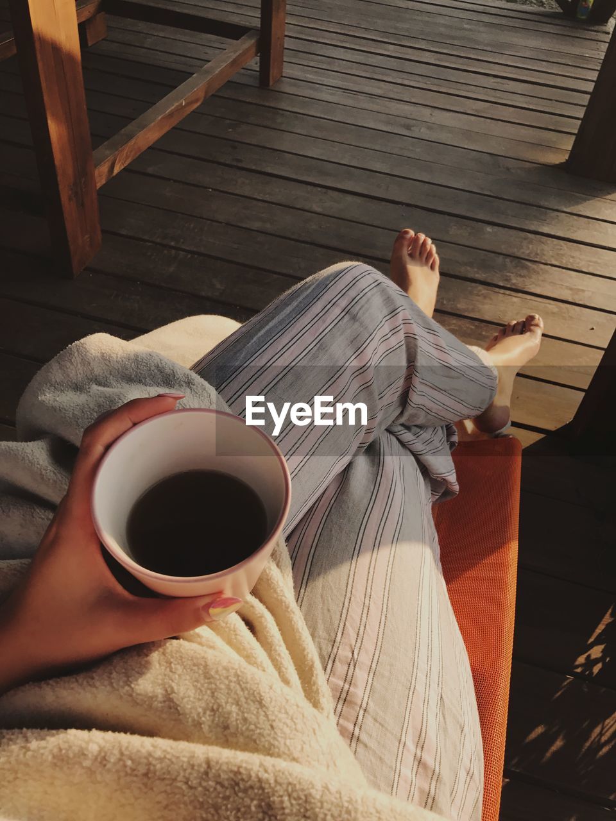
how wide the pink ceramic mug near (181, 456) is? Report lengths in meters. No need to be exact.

0.09 meters.

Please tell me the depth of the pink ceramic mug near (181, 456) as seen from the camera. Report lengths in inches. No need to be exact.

18 inches.

